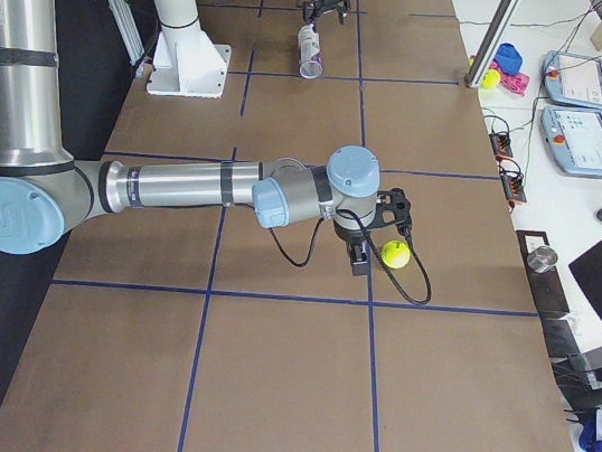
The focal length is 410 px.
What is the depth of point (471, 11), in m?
1.87
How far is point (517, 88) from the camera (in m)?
1.57
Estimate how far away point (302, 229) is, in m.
1.12
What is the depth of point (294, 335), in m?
0.96
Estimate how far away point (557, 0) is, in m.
1.94
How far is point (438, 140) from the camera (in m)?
1.30
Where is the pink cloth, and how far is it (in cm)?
(518, 83), 157.1 cm
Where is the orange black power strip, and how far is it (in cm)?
(513, 182), 128.6 cm
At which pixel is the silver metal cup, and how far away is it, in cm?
(541, 259), 108.0 cm
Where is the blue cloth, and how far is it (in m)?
(508, 58), 1.658 m
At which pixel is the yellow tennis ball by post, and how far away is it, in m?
(491, 77), 1.552 m
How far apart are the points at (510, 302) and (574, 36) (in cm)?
133.9
